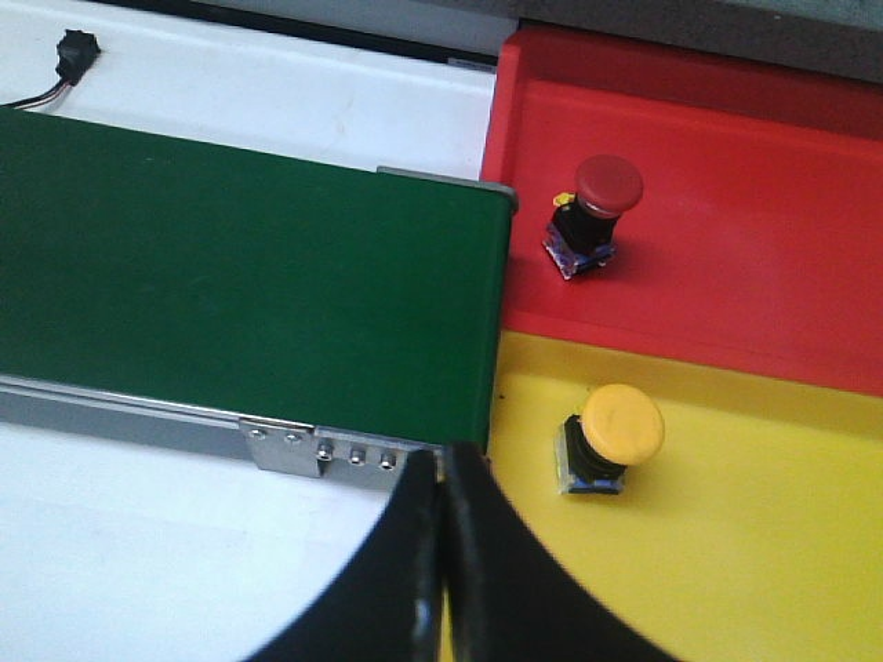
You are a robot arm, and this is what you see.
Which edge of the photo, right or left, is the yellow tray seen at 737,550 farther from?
Left
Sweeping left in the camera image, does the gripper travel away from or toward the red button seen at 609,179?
Away from
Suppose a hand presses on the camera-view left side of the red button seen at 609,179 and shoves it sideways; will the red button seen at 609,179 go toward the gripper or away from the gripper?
Away from the gripper
